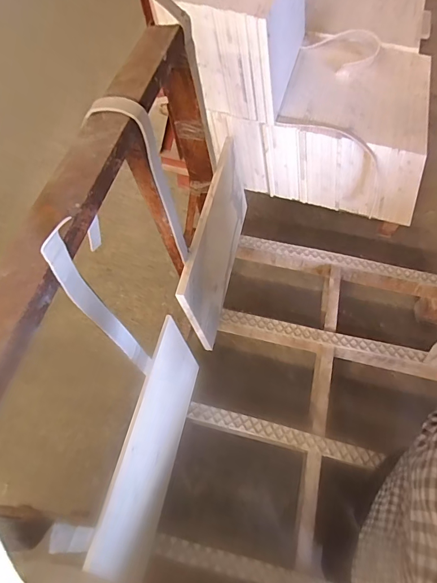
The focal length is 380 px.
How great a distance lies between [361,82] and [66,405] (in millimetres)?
1479

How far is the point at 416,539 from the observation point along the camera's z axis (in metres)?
0.24

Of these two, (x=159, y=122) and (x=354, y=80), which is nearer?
(x=354, y=80)

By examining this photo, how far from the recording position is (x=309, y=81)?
4.453 feet

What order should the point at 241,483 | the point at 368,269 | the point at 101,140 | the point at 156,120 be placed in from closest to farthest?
1. the point at 101,140
2. the point at 241,483
3. the point at 368,269
4. the point at 156,120

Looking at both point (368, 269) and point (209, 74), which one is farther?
point (368, 269)

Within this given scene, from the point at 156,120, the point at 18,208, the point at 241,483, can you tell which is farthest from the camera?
the point at 156,120

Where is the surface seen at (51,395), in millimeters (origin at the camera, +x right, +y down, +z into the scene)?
(-548, 341, 1220)

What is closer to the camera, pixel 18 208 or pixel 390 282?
pixel 390 282

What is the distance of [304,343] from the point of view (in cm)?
116.9

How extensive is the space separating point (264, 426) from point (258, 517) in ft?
0.80

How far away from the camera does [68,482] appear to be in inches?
43.60

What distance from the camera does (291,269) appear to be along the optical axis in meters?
1.41

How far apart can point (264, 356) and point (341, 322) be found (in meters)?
0.34

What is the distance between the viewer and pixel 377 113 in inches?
49.28

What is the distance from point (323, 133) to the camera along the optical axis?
1208 mm

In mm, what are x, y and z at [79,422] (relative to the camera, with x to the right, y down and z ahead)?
(-431, 407, 1152)

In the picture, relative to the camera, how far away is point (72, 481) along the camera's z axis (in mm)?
1104

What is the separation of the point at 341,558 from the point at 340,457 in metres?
0.27

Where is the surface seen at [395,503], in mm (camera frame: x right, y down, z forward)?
(245, 294, 525)

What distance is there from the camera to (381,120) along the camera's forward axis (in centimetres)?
123.4

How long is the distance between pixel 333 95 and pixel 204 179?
1.879ft

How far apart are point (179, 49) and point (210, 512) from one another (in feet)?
3.74
